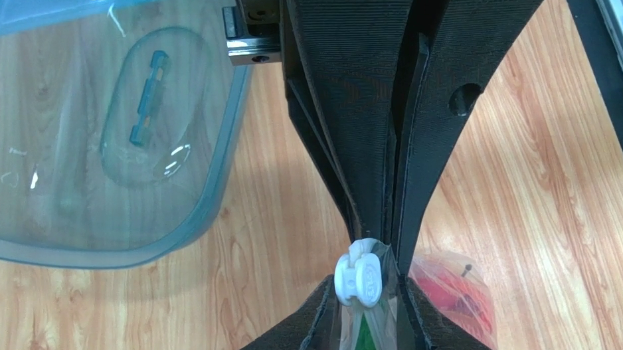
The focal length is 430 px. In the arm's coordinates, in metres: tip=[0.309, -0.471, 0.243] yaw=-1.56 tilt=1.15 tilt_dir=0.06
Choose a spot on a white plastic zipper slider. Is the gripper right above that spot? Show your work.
White plastic zipper slider: at (358, 279)
Where the gripper would land: (370, 290)
Gap right in the picture ≈ 0.000 m
Gap up in the picture ≈ -0.001 m
Picture right, in the arm's axes = (cos(yaw), sin(yaw)) = (cos(-1.56), sin(-1.56)) = (0.011, -1.000)
Picture up, in the arm's axes = (-sin(yaw), cos(yaw)) = (1.000, 0.011)
Move = gap right × picture right + gap up × picture up = 0.000 × (0.011, -1.000) + (-0.001) × (1.000, 0.011) = (-0.001, 0.000) m
Target = tip + move = (0.309, -0.471) + (-0.001, 0.000) = (0.308, -0.471) m
Length of the move = √((-0.001)² + 0.000²) = 0.001 m
Lined up (within 0.02 m)? 0.001 < 0.02, so yes
